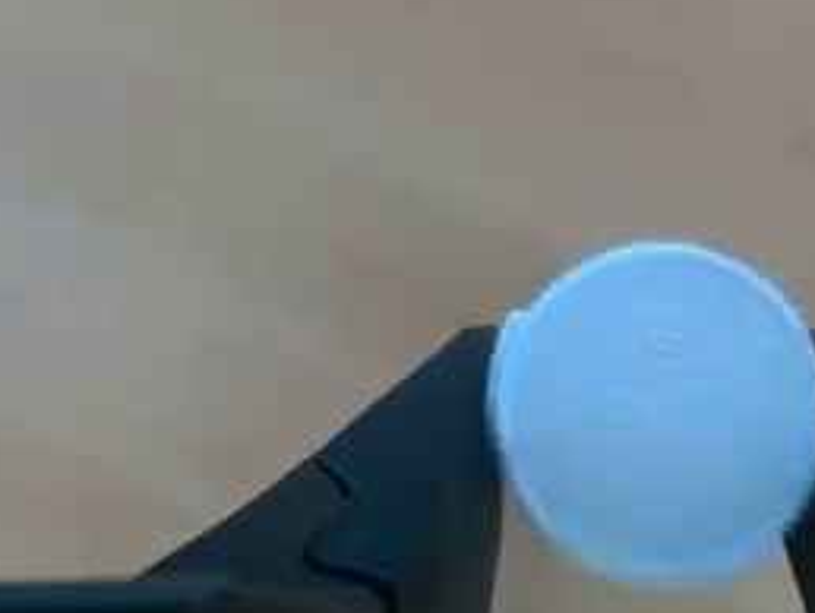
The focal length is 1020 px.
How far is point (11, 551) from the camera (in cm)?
14.0
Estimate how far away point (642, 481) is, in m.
0.081
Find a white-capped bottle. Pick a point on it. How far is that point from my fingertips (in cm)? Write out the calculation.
Where the fingertips would meet: pixel (648, 366), depth: about 10.9 cm
White-capped bottle: pixel (658, 412), depth: about 8.2 cm
Forward = object depth - fingertip depth = 8.2 - 10.9 = -2.7 cm
Right of the fingertips: about -0.2 cm
Down from the fingertips: about -0.1 cm
Total distance = sqrt(forward^2 + right^2 + down^2) = sqrt((-2.7)^2 + (-0.2)^2 + (-0.1)^2) = 2.7 cm
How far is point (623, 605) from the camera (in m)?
0.140
